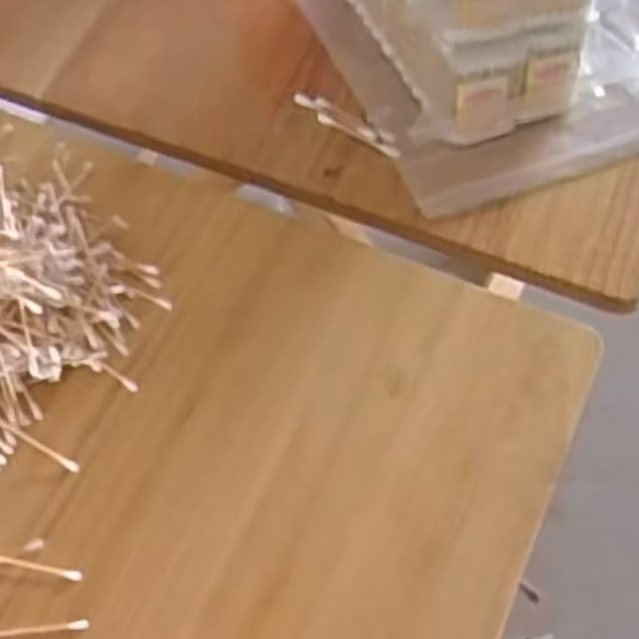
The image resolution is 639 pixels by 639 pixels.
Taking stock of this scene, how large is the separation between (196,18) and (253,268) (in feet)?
0.839

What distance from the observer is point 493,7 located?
64.9 centimetres

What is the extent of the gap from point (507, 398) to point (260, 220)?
0.220m

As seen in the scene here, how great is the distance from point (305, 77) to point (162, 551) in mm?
400

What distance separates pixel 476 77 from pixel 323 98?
0.127m

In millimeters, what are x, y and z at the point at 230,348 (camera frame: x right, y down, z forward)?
(-58, 21, 624)

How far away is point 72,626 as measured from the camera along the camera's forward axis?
520 millimetres

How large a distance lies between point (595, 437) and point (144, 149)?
2.280 ft

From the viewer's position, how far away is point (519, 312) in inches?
24.81

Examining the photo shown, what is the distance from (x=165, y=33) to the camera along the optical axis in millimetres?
790

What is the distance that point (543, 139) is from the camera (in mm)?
746

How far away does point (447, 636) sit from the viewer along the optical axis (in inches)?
20.17

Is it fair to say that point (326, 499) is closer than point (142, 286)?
Yes

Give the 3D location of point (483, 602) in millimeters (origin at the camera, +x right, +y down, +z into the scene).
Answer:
(96, 166, 520)

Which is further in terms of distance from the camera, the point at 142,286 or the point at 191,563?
the point at 142,286

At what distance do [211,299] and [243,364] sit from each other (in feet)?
0.181

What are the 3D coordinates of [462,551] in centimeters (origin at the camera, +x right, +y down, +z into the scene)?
(8.6, 14.0, 53.7)

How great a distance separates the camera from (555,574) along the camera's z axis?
1.075m

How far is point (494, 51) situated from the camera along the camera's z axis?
2.214 ft

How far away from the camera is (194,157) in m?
0.728
